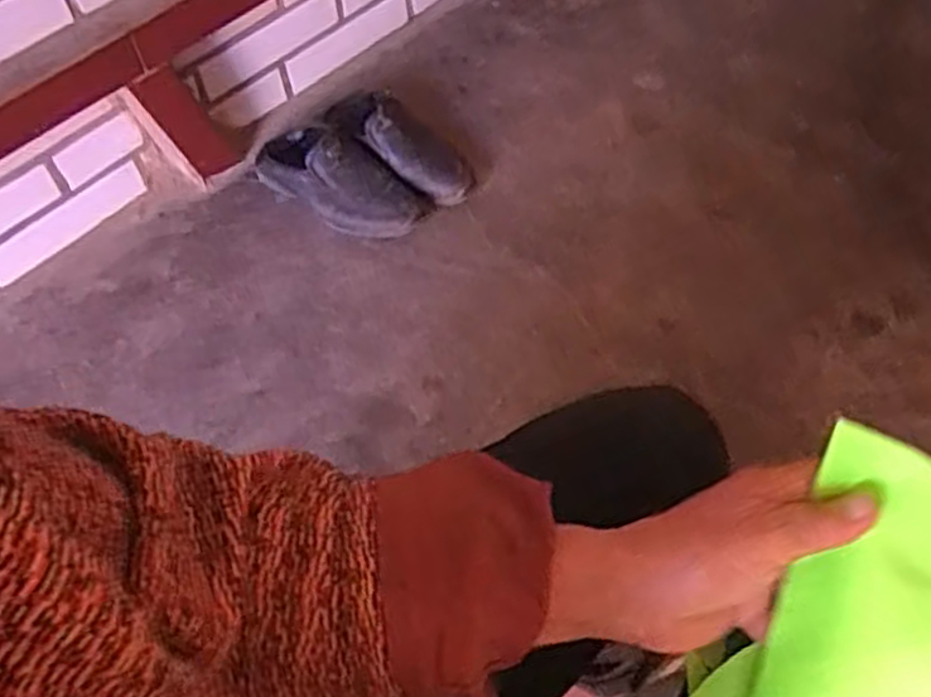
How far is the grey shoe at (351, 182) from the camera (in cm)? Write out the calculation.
Edges: (270, 139), (414, 229)
True size parallel to the image plane ≈ 22.5 cm
Size in pixels = sqrt((414 - 270)^2 + (229 - 139)^2) = 170 px
Focal length ≈ 870 px
Distance = focal length * true size / size in pixels = 870 * 22.5 / 170 = 115.1 cm
